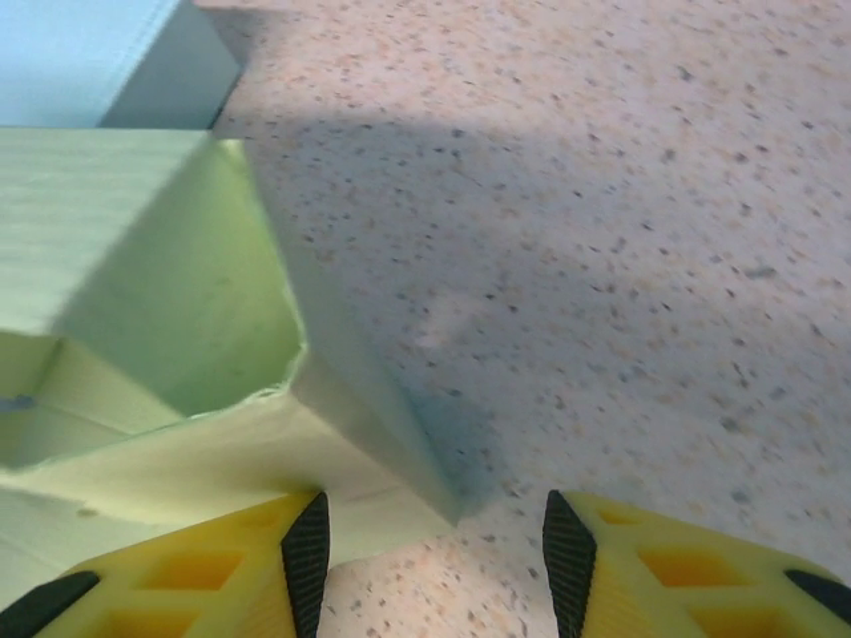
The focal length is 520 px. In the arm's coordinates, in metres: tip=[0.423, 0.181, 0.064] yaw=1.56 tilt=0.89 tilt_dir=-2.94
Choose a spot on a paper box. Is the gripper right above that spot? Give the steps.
Paper box: pixel (84, 63)
Where the gripper would land: (485, 525)
Gap right in the image ≈ -0.138 m
Gap up in the image ≈ 0.167 m
Image right, in the arm's axes = (cos(yaw), sin(yaw)) = (cos(1.56), sin(1.56)) = (0.011, 1.000)
Image up, in the arm's axes = (-sin(yaw), cos(yaw)) = (-1.000, 0.011)
Move = gap right × image right + gap up × image up = -0.138 × (0.011, 1.000) + 0.167 × (-1.000, 0.011) = (-0.169, -0.136) m
New position = tip + move = (0.423, 0.181) + (-0.169, -0.136) = (0.254, 0.045) m
Distance to move = √((-0.169)² + (-0.136)²) = 0.217 m
Lined up (within 0.02 m)? 0.217 ≥ 0.02, so no
